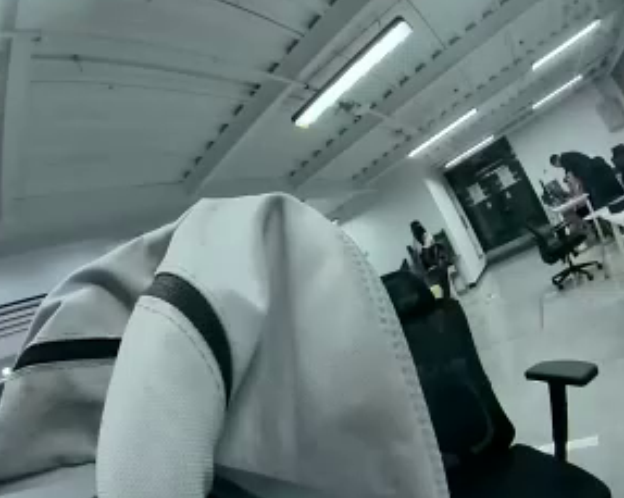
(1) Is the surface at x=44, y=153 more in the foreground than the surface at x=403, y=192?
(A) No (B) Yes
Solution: B
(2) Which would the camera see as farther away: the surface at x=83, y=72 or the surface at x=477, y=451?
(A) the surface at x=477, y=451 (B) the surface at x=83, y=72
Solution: B
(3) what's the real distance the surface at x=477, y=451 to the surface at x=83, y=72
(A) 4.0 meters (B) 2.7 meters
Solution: B
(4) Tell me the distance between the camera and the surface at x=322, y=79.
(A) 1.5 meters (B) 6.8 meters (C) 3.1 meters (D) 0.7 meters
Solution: C
